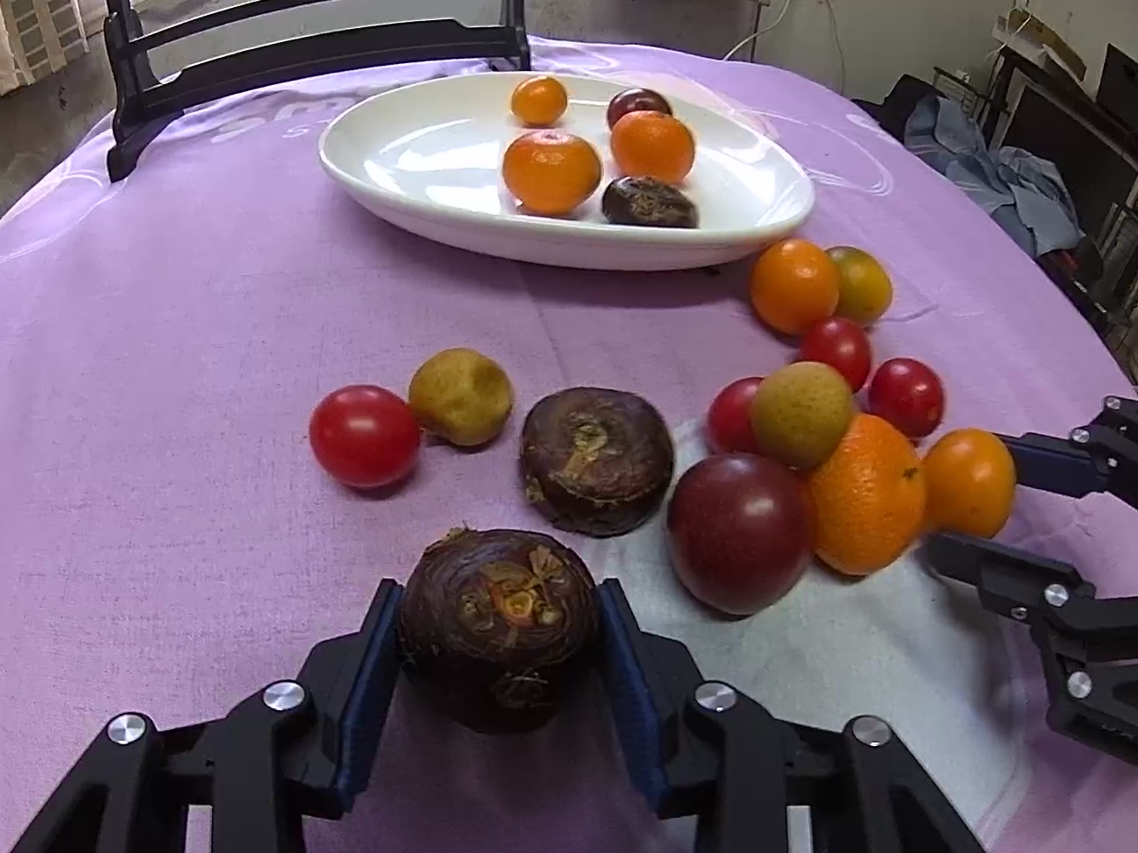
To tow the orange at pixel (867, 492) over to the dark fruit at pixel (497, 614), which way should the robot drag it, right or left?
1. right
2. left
2. left
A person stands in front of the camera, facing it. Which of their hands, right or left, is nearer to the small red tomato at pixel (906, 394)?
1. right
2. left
2. left
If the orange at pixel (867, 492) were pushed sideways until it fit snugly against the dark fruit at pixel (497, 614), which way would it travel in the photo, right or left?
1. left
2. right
1. left
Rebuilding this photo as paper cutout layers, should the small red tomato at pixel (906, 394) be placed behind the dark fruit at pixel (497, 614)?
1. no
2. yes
2. yes
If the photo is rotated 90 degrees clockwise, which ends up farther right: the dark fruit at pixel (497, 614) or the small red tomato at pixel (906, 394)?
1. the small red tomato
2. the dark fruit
1. the small red tomato
